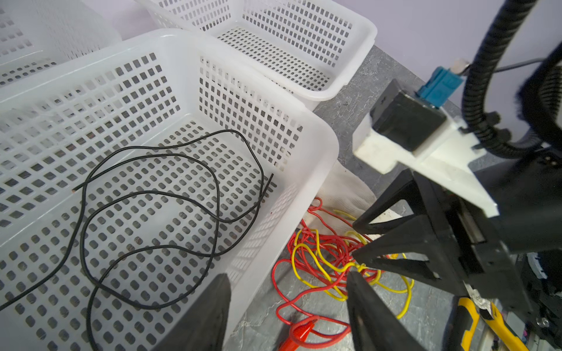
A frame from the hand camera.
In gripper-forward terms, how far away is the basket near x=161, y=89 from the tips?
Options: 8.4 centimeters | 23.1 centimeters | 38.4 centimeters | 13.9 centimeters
23.1 centimeters
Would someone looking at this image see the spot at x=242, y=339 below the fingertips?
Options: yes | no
yes
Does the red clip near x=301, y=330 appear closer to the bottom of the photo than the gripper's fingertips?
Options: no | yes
yes
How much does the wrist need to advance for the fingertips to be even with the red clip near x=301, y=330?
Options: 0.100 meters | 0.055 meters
0.055 meters
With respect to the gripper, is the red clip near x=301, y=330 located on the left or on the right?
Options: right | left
right
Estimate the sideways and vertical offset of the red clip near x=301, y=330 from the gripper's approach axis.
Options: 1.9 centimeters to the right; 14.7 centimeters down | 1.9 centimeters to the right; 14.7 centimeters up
1.9 centimeters to the right; 14.7 centimeters down
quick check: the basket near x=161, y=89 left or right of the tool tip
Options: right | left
left
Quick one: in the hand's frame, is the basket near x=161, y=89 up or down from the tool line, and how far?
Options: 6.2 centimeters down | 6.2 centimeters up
6.2 centimeters up
